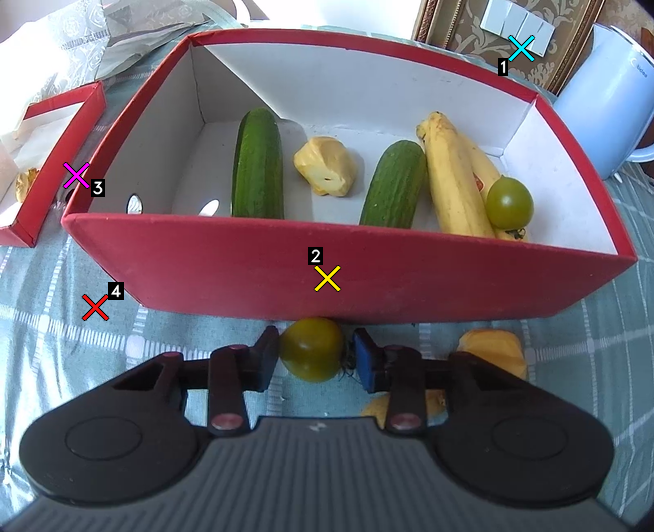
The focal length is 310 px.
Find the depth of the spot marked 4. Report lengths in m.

Approx. 0.164 m

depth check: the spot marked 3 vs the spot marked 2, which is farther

The spot marked 3

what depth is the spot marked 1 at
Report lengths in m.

Approx. 0.421 m

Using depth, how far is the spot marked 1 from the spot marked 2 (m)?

Approx. 0.702 m

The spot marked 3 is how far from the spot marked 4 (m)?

Approx. 0.142 m

